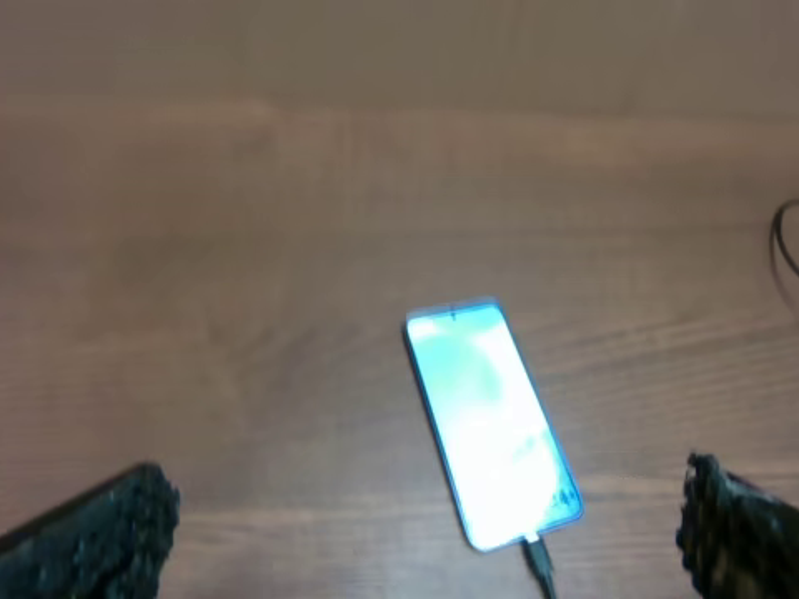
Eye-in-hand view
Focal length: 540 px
In the pointing direction, the distance still to close between the jaws and the phone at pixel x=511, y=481 is 0.18 metres.
The side offset from the fingertips to the phone works out to 0.05 metres right.
